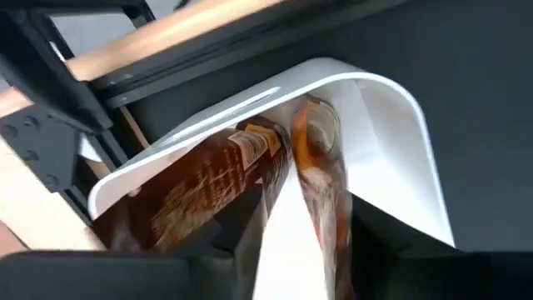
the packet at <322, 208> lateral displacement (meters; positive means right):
+0.008
